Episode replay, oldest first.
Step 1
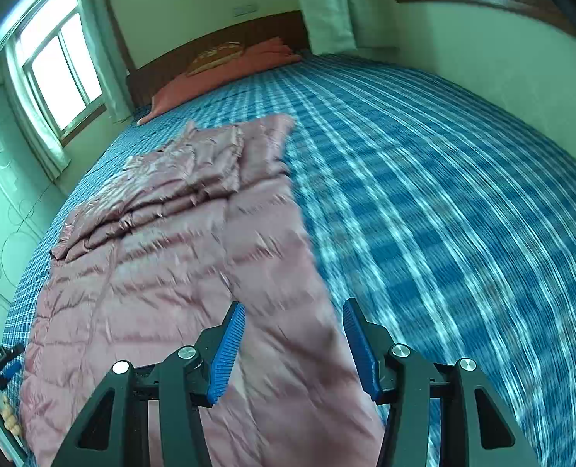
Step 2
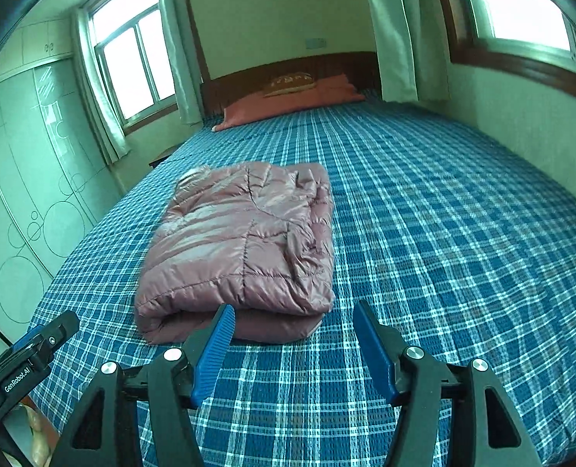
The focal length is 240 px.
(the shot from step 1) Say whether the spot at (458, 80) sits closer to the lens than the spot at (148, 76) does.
yes
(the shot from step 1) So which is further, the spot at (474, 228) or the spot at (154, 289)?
the spot at (154, 289)
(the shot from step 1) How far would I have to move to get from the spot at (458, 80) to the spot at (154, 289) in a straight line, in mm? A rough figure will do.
Straight line: 786 millimetres.
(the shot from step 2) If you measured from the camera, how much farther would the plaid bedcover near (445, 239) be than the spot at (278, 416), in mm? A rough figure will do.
It's 107 millimetres deeper.
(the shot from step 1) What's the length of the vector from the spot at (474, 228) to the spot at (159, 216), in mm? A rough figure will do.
It comes to 323 millimetres.
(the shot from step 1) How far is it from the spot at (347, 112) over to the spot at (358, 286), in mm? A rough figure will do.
It's about 329 millimetres.
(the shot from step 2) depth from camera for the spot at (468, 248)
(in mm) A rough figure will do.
238 millimetres from the camera.
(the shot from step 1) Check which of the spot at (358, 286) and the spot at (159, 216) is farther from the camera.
The spot at (159, 216).
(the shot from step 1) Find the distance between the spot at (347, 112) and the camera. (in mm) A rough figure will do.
I'd say 362 millimetres.
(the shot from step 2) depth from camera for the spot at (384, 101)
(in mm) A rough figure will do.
Depth: 1152 millimetres.
